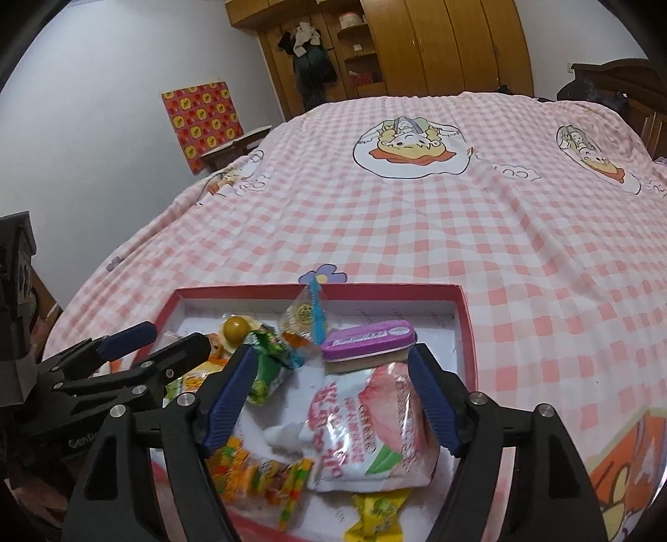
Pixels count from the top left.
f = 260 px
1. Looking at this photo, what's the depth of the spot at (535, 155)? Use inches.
15.0 in
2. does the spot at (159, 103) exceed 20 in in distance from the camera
Yes
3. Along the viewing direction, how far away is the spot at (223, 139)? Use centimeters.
196.9 cm
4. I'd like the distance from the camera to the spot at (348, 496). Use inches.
4.3 in
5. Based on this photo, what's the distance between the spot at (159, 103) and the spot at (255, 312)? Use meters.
2.103 m
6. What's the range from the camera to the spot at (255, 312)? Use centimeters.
23.1 cm
